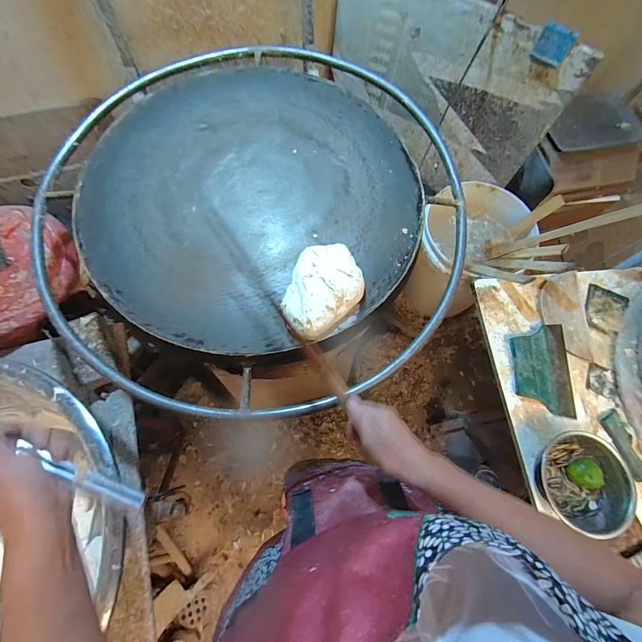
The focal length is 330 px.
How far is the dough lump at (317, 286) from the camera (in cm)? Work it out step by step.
Endpoints: (317, 245), (317, 342)
True size ~ 15.8 cm
Apparent size = 342 - 245 = 97 px
Distance = focal length * true size / apparent size = 330 * 15.8 / 97 = 53.8 cm
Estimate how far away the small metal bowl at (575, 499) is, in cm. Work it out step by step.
Endpoints: (586, 432), (587, 536)
True size ~ 19.0 cm
Apparent size = sqrt((587 - 586)**2 + (536 - 432)**2) = 104 px
Distance = focal length * true size / apparent size = 330 * 19.0 / 104 = 60.3 cm
